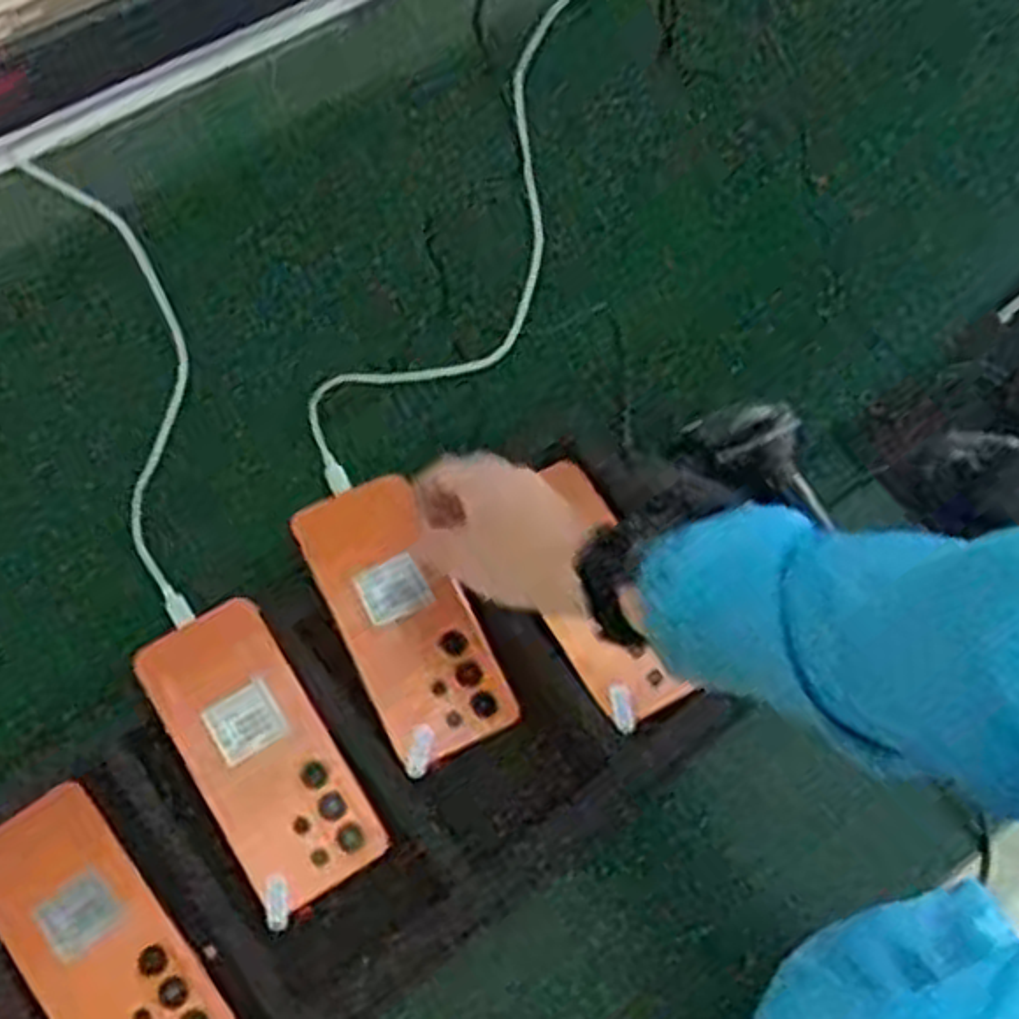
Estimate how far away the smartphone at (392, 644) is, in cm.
71.0
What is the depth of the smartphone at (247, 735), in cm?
67.4
